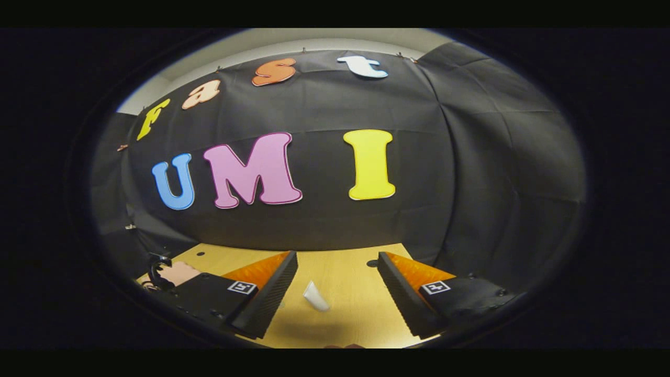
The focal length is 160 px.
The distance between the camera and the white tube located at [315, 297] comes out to 290 millimeters.
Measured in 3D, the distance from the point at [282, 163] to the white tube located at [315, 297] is 454 millimeters.
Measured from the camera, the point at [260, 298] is 62 millimeters away.
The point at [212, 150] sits 449 millimeters from the camera.
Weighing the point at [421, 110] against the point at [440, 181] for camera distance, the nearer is the point at [421, 110].
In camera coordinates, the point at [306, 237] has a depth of 604 millimeters.
